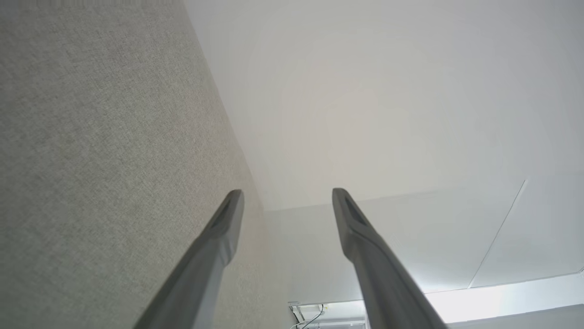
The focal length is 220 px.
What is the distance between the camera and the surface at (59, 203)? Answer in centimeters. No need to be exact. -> Approximately 13 centimeters
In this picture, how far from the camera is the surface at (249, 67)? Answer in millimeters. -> Approximately 427 millimeters
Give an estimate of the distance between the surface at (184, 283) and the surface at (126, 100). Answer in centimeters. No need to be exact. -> Approximately 18 centimeters
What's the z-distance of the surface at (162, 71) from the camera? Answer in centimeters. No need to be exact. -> Approximately 23 centimeters
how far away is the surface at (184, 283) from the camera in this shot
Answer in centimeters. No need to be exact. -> Approximately 6 centimeters
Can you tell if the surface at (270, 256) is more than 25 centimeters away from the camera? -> Yep
